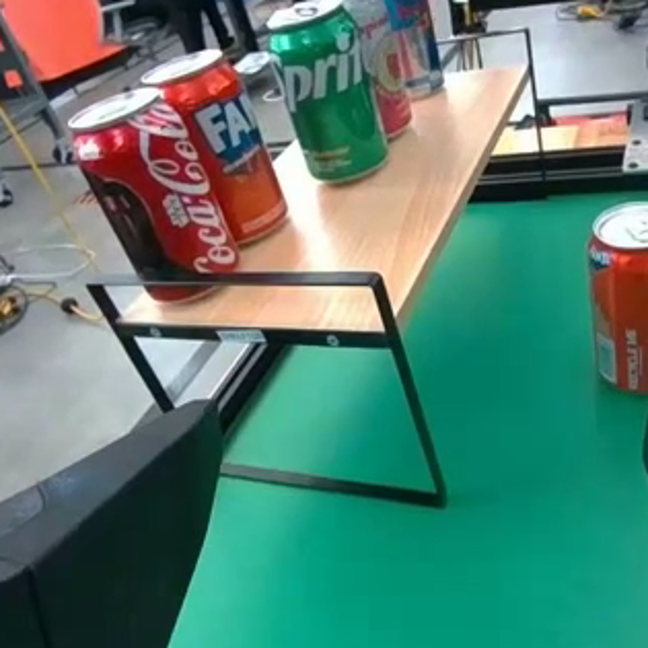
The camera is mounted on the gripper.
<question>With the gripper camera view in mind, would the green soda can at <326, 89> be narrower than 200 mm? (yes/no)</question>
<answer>yes</answer>
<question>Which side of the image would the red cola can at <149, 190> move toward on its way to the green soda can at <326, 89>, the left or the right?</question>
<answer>right</answer>
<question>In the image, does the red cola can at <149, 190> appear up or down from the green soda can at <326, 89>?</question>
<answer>down</answer>
